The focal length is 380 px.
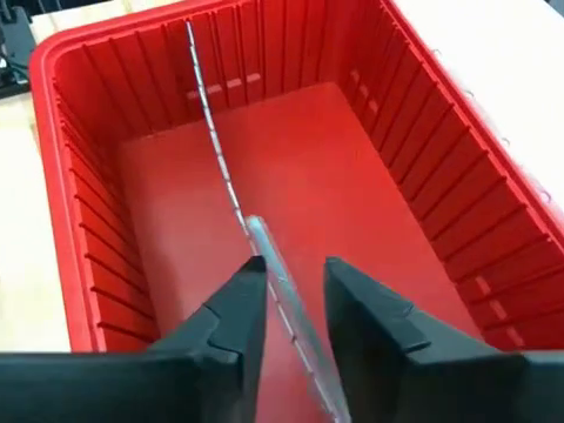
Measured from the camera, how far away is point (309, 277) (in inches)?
20.80

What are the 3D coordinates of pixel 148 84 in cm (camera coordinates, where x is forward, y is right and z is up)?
(52.3, -18.6, 17.7)

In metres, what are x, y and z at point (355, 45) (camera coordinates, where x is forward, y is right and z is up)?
(0.567, 0.108, 0.245)

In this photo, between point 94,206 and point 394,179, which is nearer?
point 94,206

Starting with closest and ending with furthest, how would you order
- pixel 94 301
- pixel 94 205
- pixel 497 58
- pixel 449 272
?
pixel 94 301 → pixel 94 205 → pixel 449 272 → pixel 497 58

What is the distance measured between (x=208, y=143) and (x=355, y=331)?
22.32 inches

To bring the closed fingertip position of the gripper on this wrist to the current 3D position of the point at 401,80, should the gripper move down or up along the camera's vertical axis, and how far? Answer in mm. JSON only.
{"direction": "up", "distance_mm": 184}

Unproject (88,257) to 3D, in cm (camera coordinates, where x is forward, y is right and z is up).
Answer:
(34.2, -17.7, -4.3)

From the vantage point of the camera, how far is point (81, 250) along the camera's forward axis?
337mm

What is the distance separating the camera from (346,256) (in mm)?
544

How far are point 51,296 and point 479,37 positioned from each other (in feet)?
3.06

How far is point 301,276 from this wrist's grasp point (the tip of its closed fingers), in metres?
0.43

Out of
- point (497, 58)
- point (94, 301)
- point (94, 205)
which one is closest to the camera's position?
point (94, 301)

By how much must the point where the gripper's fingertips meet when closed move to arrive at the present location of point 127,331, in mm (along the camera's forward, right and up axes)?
(257, -157, -99)

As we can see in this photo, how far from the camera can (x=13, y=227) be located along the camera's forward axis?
523 millimetres

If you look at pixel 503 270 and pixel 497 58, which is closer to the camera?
pixel 503 270

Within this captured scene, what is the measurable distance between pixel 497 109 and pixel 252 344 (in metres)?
0.80

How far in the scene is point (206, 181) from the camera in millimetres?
586

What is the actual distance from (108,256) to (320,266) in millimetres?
277

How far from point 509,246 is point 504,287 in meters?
0.06

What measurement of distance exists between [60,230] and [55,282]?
0.21 m

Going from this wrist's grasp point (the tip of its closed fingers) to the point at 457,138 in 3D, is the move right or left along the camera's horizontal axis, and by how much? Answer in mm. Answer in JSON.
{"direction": "right", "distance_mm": 187}

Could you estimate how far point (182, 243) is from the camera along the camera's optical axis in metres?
0.54

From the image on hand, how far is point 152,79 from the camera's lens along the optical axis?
51.9 centimetres

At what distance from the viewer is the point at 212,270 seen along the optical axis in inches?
20.83

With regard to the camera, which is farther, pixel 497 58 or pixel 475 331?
pixel 497 58

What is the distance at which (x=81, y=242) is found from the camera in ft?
1.12
